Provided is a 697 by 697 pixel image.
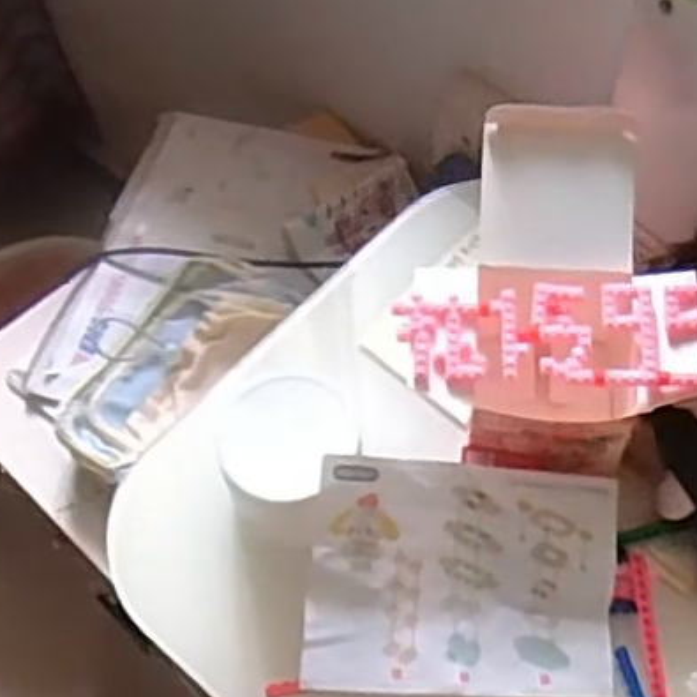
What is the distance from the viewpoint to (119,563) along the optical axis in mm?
615

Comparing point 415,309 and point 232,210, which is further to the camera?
point 232,210

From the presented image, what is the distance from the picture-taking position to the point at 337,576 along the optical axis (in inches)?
22.06

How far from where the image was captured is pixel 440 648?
0.564 meters

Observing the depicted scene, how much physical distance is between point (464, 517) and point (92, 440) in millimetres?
352

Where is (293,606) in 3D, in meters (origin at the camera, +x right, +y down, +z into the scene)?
(-0.028, 0.136, 0.565)

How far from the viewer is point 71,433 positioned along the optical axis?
81.1 centimetres

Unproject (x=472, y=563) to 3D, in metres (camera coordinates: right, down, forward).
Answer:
(0.068, 0.118, 0.573)

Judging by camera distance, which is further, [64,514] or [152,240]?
[152,240]

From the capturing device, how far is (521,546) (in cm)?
57.0

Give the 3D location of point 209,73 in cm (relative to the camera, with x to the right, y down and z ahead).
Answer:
(-17.2, -34.4, 132.9)

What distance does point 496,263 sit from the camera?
60.5 centimetres

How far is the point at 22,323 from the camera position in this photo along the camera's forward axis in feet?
2.968

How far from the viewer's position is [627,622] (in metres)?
0.574

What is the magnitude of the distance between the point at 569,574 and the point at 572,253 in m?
0.183

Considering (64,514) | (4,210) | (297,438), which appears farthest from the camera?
(4,210)

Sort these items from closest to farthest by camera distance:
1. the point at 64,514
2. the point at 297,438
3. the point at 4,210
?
the point at 297,438
the point at 64,514
the point at 4,210

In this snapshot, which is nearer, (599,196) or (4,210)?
(599,196)

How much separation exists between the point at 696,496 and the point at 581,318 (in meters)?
0.122

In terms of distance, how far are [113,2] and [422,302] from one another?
0.898 m

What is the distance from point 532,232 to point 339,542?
209 mm

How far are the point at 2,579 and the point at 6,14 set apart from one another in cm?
70.8

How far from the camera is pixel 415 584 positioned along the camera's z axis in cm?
57.0
